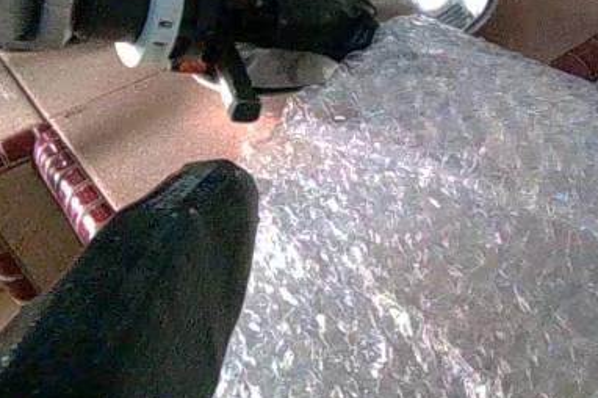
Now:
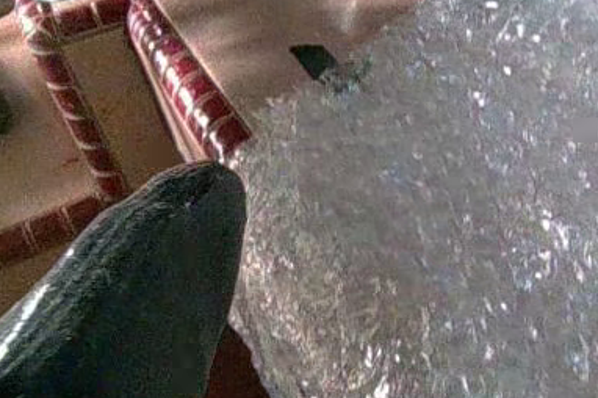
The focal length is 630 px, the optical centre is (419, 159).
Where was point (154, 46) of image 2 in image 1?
[59, 177]
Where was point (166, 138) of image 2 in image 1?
hidden
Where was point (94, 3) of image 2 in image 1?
[0, 142]
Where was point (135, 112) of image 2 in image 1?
[52, 239]
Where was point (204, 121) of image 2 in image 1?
hidden
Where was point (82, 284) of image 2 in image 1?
on the gripper
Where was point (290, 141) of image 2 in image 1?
hidden
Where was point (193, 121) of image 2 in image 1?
hidden
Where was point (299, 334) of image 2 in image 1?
out of view
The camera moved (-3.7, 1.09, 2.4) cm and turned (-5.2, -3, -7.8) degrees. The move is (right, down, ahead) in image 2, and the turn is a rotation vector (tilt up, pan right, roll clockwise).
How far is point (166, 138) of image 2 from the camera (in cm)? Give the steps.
In image 1: hidden, so can't triangulate
Depth by eye ≈ 36.7 cm
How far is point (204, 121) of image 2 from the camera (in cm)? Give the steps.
In image 1: hidden, so can't triangulate
Depth by eye ≈ 24.2 cm
